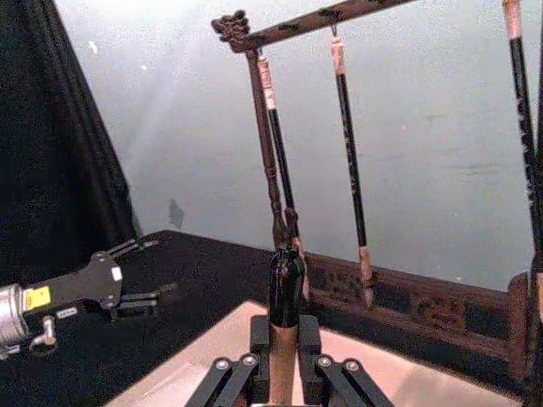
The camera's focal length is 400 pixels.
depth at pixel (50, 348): 0.396 meters
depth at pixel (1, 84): 0.880 meters
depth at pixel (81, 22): 0.878 meters
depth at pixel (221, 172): 0.747 meters
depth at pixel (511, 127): 0.402 meters
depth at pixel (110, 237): 1.024 meters
